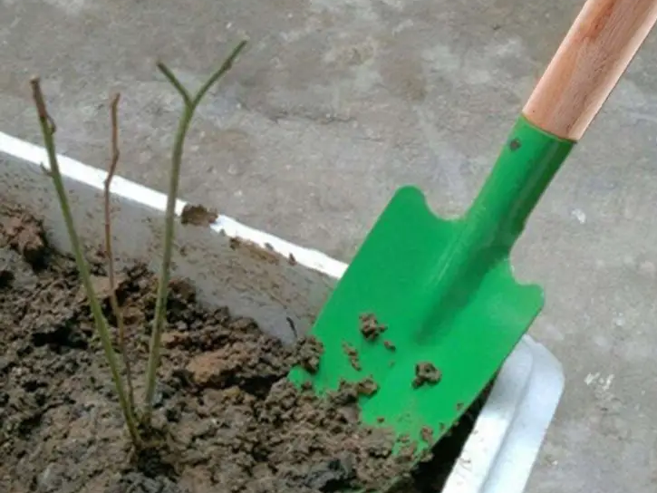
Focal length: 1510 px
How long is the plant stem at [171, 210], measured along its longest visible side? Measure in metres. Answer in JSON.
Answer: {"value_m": 0.125}
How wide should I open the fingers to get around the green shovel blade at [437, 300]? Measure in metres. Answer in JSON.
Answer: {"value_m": 0.068}
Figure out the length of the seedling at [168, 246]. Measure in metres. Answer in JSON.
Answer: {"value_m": 0.124}
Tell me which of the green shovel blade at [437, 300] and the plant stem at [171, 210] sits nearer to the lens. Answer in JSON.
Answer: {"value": "plant stem"}
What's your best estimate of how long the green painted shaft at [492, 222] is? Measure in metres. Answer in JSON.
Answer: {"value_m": 0.091}
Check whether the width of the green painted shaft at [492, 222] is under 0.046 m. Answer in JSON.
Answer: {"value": true}
